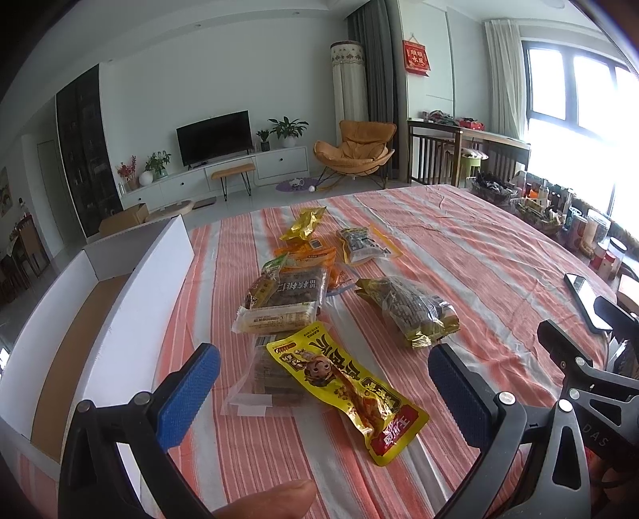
Question: From the camera, how far is point (253, 218)?
Answer: The depth is 603 millimetres.

Question: What distance separates point (440, 104) from the camera?
Answer: Approximately 2094 millimetres.

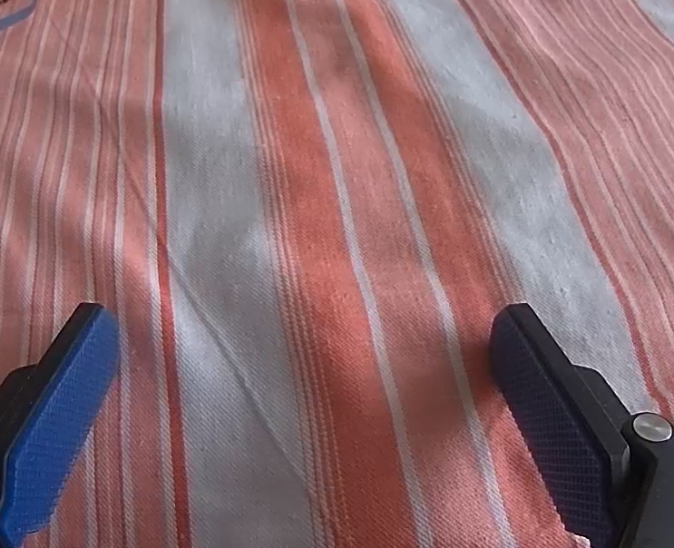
Question: From the camera, how far is point (396, 525)?
Answer: The depth is 105 millimetres.

Question: What distance separates point (179, 493) from the camera?
Answer: Approximately 106 millimetres.

